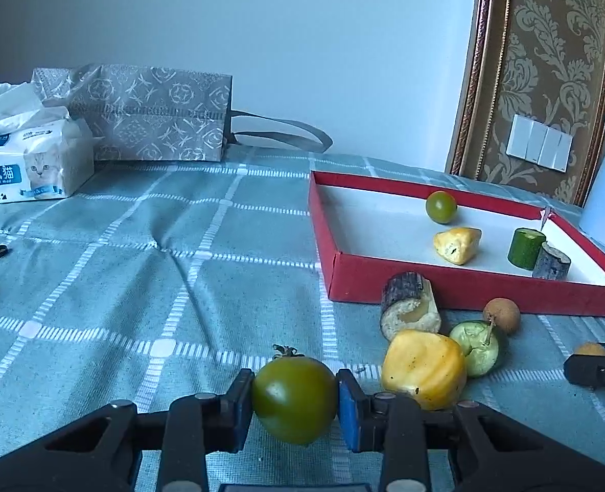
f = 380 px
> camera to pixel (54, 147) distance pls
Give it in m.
approx. 0.318 meters
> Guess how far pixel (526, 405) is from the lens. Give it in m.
approx. 0.176 meters
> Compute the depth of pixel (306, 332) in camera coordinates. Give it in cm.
approx. 21.4 centimeters
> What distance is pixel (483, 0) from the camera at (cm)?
approx. 55.3 centimeters
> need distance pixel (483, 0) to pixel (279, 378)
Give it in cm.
approx. 75.3 centimeters
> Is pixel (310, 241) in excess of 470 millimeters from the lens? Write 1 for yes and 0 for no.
0
